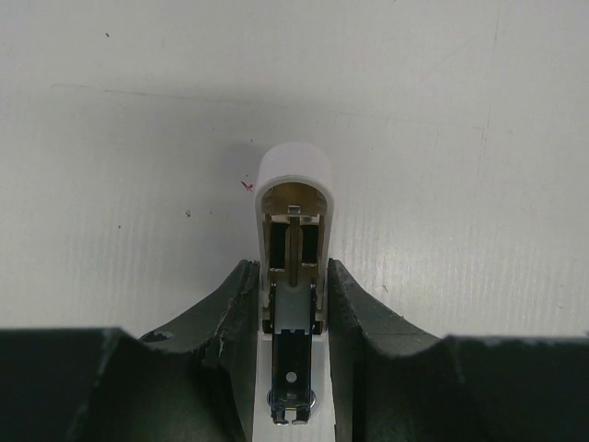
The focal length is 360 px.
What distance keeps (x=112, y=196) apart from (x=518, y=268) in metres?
0.179

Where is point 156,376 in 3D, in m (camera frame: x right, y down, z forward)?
(-0.017, 0.019, 0.044)

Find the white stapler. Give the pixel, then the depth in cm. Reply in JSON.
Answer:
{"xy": [294, 169], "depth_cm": 9.2}

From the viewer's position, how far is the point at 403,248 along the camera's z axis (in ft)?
0.515

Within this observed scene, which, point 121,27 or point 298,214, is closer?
point 298,214

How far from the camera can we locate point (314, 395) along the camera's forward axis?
0.497 feet

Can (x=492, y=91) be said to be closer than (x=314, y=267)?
No

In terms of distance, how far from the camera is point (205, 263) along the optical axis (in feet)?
0.501

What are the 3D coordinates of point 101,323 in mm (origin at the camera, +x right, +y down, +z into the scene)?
(-82, 42, 151)

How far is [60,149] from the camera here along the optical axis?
149 mm

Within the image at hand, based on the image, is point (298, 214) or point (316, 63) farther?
point (316, 63)

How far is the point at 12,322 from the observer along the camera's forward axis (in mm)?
149

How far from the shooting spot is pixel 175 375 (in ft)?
0.155

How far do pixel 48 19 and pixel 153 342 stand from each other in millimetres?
153

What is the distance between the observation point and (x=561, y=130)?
0.522 ft

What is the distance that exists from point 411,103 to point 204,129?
8.9cm

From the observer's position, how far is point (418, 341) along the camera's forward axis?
6.9 cm

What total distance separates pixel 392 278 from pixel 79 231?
5.29 inches
